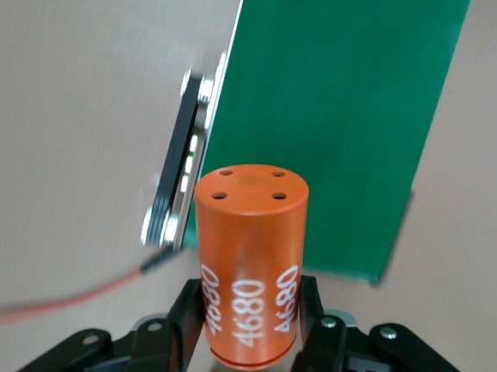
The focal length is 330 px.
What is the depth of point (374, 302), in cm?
33.0
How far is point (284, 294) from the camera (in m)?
0.129
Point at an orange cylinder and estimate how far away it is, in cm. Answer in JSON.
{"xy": [251, 207], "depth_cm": 11.3}
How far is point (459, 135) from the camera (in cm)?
31.4
